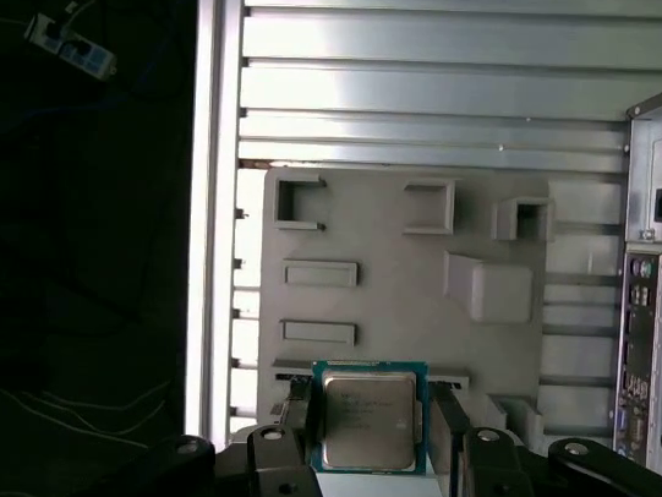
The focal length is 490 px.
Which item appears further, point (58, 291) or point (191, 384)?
point (58, 291)

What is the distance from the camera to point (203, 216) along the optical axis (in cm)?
38.9

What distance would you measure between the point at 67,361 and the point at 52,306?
0.152 m

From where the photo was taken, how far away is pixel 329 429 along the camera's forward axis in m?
0.156

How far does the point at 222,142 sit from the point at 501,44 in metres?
0.230

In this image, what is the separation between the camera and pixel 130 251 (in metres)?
1.270

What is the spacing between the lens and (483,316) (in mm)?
230

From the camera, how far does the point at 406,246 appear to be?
0.370 metres

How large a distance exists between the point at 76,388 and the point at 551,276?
1307 millimetres

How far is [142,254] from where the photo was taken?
49.94 inches

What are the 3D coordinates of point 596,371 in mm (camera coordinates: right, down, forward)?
(206, 95, 366)

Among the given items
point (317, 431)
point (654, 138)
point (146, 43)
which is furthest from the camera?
point (146, 43)

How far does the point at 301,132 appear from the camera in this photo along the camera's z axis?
382 millimetres

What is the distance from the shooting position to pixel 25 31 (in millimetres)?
1268

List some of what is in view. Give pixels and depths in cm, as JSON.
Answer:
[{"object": "ribbed metal table", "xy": [426, 67], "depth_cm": 37.2}, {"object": "grey tray", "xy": [377, 251], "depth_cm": 37.2}]

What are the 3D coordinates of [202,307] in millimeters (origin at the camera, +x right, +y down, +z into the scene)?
(-102, 47, 391)

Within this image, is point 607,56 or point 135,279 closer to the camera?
point 607,56

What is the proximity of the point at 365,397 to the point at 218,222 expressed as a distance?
266 mm
